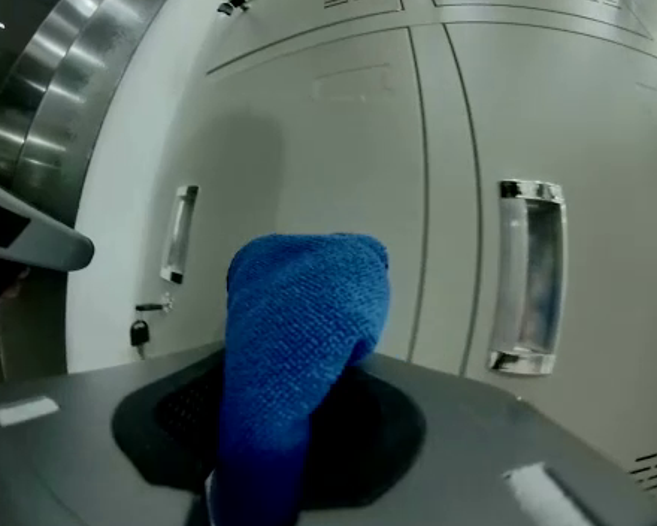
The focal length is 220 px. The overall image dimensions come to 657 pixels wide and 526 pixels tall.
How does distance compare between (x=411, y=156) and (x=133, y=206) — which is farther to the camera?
(x=133, y=206)

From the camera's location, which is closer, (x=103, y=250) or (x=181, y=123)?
(x=103, y=250)

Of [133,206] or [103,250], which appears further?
[133,206]

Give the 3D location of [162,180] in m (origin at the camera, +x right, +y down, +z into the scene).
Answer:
(-0.214, -0.105, 0.228)

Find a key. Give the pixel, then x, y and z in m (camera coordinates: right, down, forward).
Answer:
(138, 333), at (-0.220, 0.094, 0.207)

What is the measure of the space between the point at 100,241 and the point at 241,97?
240 millimetres

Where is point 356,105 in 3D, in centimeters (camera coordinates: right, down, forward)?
(2.6, -11.6, 14.7)

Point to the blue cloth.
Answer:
(294,375)

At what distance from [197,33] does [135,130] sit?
22.9 cm

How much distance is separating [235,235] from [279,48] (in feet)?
0.695

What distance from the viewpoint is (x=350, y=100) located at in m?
0.149

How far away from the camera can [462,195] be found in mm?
125

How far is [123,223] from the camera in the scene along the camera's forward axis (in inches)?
8.22

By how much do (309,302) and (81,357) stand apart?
31.4 centimetres

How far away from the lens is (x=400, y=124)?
0.137m

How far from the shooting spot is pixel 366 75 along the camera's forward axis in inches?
5.72

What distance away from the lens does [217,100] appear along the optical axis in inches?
7.92

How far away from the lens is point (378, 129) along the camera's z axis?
142 mm

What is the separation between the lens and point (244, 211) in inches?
6.89
